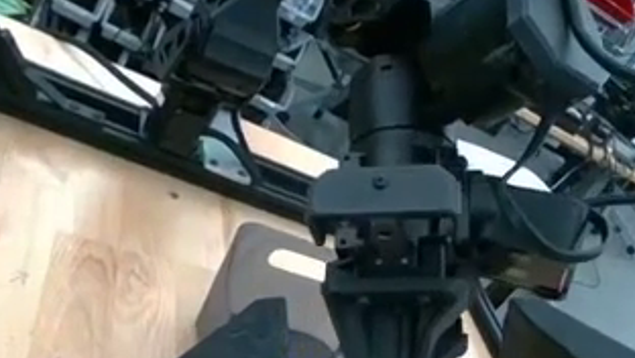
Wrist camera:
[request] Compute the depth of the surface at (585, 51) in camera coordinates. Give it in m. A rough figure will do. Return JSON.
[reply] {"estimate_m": 0.28}
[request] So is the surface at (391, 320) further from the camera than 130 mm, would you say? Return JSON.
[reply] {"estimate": true}
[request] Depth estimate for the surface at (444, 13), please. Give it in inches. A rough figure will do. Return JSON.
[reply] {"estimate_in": 12}
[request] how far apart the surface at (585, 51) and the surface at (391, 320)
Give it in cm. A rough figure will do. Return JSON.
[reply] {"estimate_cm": 14}
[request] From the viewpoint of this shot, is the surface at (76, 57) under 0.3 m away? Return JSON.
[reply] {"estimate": false}
